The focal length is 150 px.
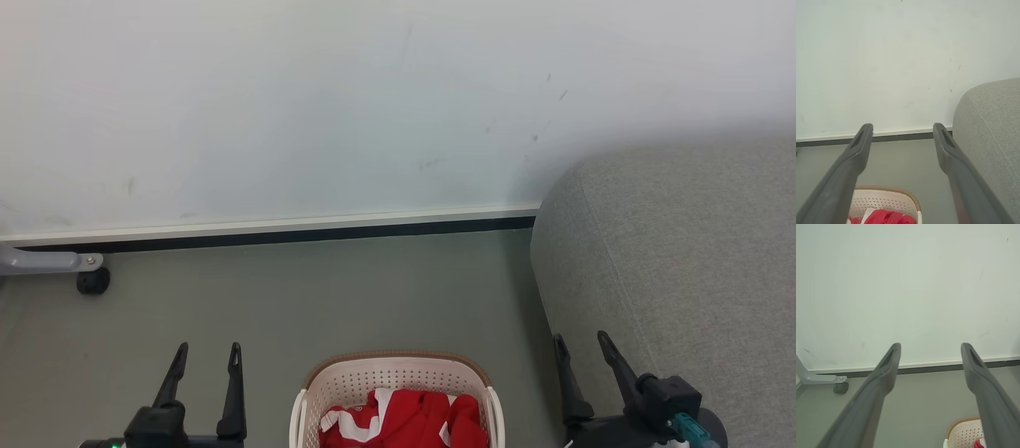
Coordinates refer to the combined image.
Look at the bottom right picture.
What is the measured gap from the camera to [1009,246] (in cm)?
48.0

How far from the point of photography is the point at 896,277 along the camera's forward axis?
56.5 cm

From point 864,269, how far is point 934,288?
0.256 m

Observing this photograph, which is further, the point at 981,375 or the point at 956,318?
the point at 956,318

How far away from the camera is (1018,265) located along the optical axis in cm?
50.3

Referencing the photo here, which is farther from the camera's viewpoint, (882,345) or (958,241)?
(882,345)

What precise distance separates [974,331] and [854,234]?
22.64 inches

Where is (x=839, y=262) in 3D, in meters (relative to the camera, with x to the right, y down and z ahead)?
(-0.233, -0.254, 0.557)

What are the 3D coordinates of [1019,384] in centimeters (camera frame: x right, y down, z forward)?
(51.4, 22.6, 60.5)

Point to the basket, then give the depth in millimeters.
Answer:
(960, 432), 408 millimeters

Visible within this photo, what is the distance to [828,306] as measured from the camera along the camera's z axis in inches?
24.88

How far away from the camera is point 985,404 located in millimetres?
67

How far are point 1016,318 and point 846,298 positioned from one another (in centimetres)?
71.2

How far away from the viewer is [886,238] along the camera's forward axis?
51.1cm

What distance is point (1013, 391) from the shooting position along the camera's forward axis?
58.4 centimetres

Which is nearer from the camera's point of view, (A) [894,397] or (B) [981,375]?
(B) [981,375]

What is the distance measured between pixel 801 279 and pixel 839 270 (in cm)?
15.1

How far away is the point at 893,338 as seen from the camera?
67.9 centimetres
